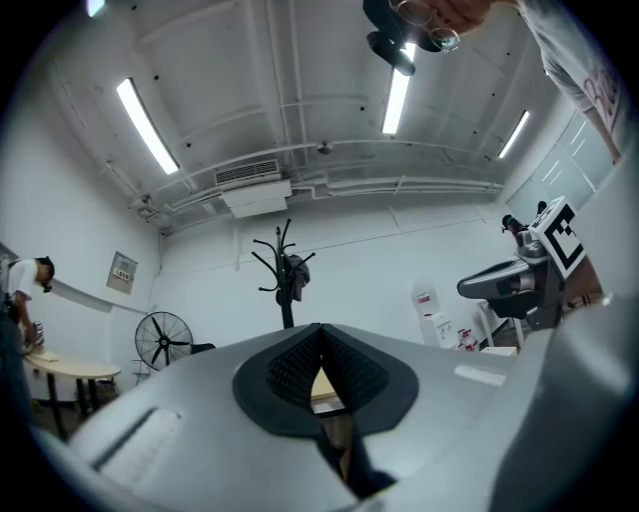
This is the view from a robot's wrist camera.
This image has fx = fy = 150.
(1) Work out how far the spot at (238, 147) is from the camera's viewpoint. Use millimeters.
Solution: About 1662 mm
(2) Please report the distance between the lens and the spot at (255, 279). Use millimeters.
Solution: About 1891 mm
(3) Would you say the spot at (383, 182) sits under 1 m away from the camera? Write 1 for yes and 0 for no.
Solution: 0
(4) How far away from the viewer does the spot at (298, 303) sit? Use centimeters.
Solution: About 177.1 cm
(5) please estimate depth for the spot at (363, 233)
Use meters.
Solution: About 2.211 m
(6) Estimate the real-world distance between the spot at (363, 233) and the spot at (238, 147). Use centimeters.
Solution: About 219.2 cm
